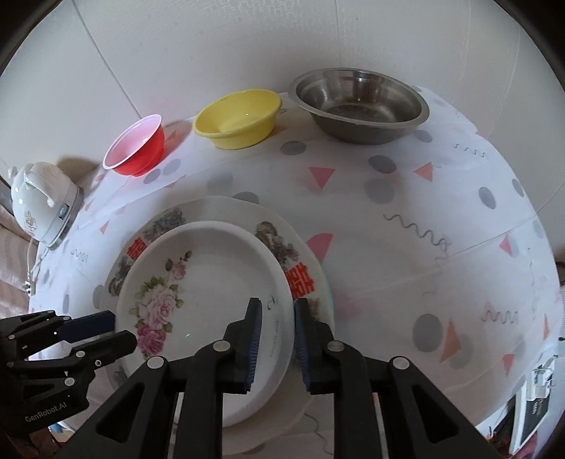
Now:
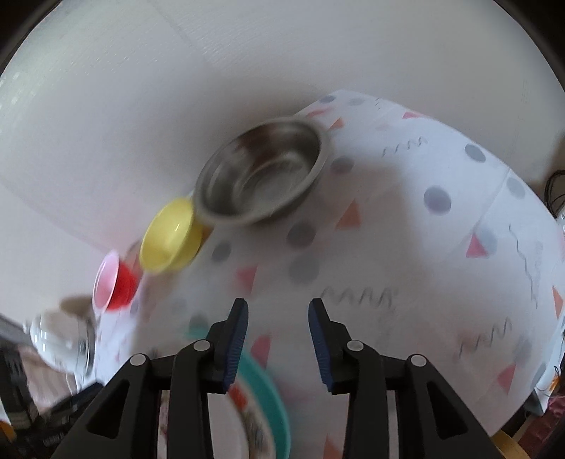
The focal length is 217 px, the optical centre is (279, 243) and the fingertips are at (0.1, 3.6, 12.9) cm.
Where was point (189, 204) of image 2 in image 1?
[276, 95]
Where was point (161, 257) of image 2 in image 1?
[217, 130]
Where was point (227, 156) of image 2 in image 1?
[333, 77]
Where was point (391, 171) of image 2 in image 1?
[459, 160]
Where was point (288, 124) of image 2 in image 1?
[396, 85]
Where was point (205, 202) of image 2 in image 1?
[299, 95]
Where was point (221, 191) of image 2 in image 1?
[315, 97]
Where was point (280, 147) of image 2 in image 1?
[377, 98]
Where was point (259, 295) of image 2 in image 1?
[330, 194]
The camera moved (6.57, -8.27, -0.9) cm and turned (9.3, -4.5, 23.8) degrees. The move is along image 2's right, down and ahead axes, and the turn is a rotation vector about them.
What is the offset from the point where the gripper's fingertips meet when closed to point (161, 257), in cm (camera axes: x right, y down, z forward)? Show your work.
Same point in image 1: (217, 130)
Lens distortion: too large to triangulate
Estimated depth ~ 28.5 cm
Right of the camera ~ -17.3 cm
Down from the camera ~ 2.0 cm
Offset = (right, down, depth) - fingertips = (-17.3, 2.0, 28.5) - (0.1, 3.6, 12.9) = (-17.4, -1.6, 15.6) cm
Would closing now pinch that exact spot? no
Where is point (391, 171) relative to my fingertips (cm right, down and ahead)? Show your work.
Same point in image 1: (459, 160)
Lens distortion: too large to triangulate
Estimated depth ~ 19.7 cm
Right of the camera ~ 11.8 cm
Down from the camera ~ -7.6 cm
Offset = (right, down, depth) - fingertips = (11.8, -7.6, 19.7) - (0.1, 3.6, 12.9) = (11.7, -11.2, 6.8) cm
Would closing now pinch that exact spot? no
